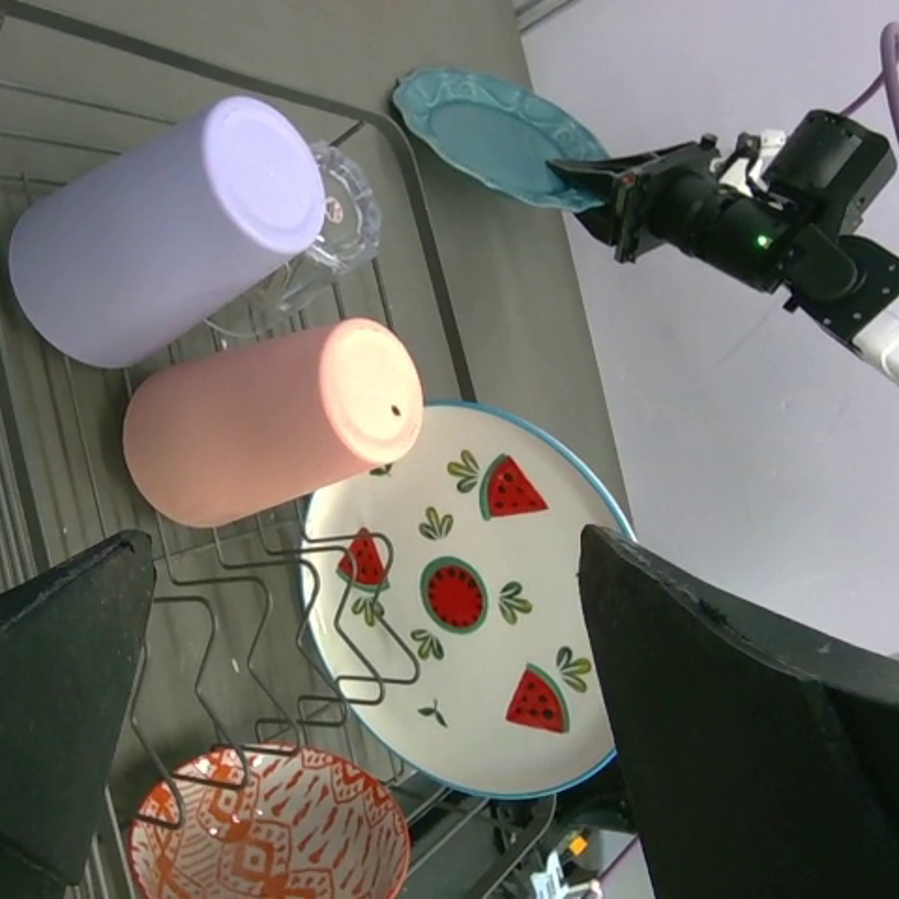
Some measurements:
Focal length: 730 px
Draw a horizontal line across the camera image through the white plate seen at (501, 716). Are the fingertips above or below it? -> Above
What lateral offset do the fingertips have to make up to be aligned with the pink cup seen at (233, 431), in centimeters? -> 5.4cm left
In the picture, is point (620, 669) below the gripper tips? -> Yes
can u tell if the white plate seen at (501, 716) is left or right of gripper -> Right
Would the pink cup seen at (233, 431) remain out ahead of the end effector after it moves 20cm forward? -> No
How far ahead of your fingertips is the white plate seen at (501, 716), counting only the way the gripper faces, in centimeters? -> 5.6cm
